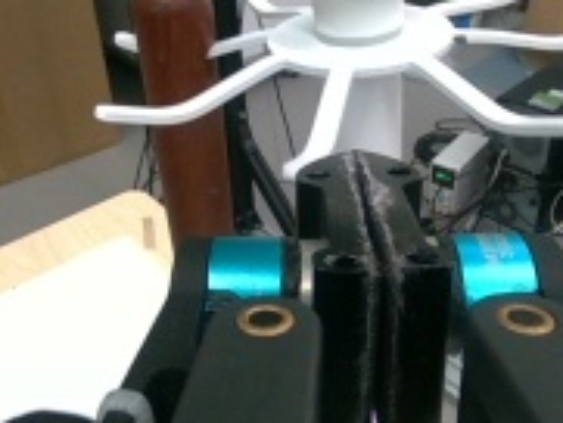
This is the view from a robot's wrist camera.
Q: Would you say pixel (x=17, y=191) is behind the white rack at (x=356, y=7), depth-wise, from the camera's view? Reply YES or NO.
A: YES.
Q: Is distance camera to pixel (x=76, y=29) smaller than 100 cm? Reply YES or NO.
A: NO.
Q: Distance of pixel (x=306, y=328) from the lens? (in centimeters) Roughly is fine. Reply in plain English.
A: Pixel (x=306, y=328) lies at roughly 7 cm from the camera.
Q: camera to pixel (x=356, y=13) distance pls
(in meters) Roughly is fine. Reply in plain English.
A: Pixel (x=356, y=13) lies at roughly 0.14 m from the camera.
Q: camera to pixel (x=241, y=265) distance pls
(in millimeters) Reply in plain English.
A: Along the camera's viewing axis, pixel (x=241, y=265) is 88 mm out.
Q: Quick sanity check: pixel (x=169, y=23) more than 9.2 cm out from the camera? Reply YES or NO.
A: YES.
